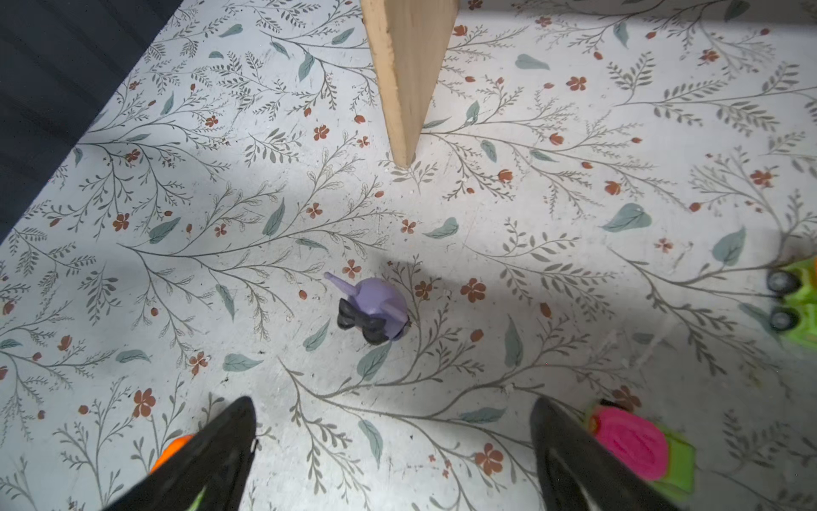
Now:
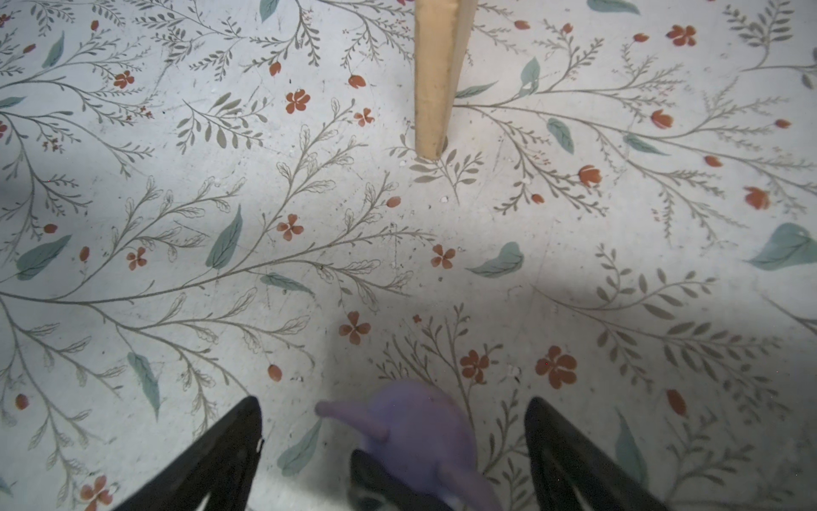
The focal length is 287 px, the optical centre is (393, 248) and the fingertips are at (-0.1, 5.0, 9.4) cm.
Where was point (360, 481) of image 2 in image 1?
[344, 313]
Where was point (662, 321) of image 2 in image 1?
[542, 263]
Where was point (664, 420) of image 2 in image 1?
[536, 320]
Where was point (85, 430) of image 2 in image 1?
[191, 327]
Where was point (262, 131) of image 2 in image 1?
[298, 152]
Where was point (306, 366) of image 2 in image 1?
[321, 290]
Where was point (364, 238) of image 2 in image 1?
[360, 216]
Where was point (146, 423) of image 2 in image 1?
[226, 322]
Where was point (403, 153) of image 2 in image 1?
[387, 163]
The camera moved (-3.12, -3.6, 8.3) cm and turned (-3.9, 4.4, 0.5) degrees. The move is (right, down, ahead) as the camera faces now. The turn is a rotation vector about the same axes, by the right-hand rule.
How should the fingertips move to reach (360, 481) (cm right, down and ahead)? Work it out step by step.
Same point in image 1: (344, 313)
Lens distortion: small
With the camera's turn undone = (344, 313) rotated by (3.9, -4.4, -0.5) degrees = (322, 294)
Disparity in y = 294 − 481 = -187 px
Pixels from centre = 294 − 248 = 46 px
Depth = (focal length × move down − pixels from centre × move ahead) ÷ disparity = (287 × (-3.6) − 46 × 8.3) ÷ (-187) = (-1033.2 − 381.8) ÷ (-187) = -1415 ÷ (-187) = 7.6 cm
Right of the camera ≈ -0.9 cm
Down from the camera ≈ 5.8 cm
From the fingertips = (right, down, depth) − fingertips = (-0.9, 5.8, 7.6) − (-0.1, 5.0, 9.4) = (-0.8, 0.8, -1.8) cm
Between the fingers? yes
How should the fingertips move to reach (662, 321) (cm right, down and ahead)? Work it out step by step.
Same point in image 1: (542, 263)
Lens distortion: small
With the camera's turn undone = (542, 263) rotated by (3.9, -4.4, -0.5) degrees = (515, 242)
Disparity in x = 515 − 662 = -147 px
Pixels from centre = 515 − 393 = 122 px
Depth = (focal length × move right − pixels from centre × move ahead) ÷ disparity = (287 × (-3.12) − 122 × 8.3) ÷ (-147) = (-895.44 − 1012.6) ÷ (-147) = -1908.04 ÷ (-147) = 13.0 cm
Right of the camera ≈ 12.3 cm
Down from the camera ≈ 3.1 cm
From the fingertips = (right, down, depth) − fingertips = (12.3, 3.1, 13.0) − (-0.1, 5.0, 9.4) = (12.4, -1.9, 3.6) cm
Between the fingers? no
